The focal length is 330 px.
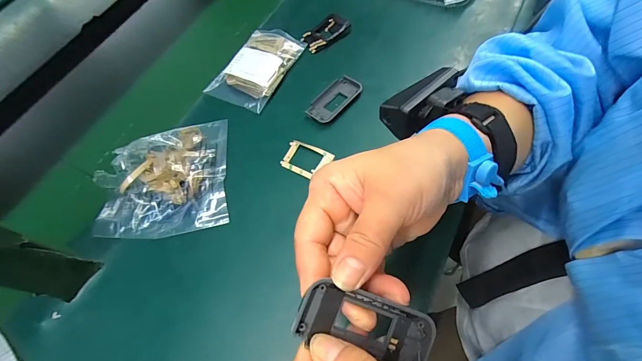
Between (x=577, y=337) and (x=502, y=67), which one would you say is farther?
(x=577, y=337)

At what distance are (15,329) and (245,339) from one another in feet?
0.753

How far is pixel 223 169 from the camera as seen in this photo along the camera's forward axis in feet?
1.228

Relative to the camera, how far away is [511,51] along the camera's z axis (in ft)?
0.851

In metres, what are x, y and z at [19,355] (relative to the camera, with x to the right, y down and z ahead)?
(-0.285, 0.165, 0.309)

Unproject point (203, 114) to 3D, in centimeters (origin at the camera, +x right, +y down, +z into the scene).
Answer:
(-15.4, -8.6, 42.6)

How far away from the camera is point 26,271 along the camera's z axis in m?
0.279

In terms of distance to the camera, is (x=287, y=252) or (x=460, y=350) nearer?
(x=287, y=252)

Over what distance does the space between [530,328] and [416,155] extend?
24.3 cm

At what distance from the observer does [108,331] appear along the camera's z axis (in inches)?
12.22

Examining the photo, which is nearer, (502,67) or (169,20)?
(502,67)

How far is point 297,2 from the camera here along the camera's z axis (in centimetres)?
53.5

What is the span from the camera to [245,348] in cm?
28.8

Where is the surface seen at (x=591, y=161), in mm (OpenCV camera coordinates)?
(189, -13, 230)

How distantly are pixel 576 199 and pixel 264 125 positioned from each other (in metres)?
0.315

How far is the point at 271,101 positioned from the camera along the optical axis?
42.2 centimetres

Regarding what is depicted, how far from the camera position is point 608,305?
0.199 meters

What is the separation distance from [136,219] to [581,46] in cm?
43.1

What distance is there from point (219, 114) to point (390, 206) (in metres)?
0.316

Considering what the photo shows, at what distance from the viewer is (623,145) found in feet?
0.677

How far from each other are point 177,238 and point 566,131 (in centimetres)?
35.3

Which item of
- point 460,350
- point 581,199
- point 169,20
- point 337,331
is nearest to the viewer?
point 337,331

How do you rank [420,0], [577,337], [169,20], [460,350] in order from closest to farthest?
[577,337] < [460,350] < [420,0] < [169,20]
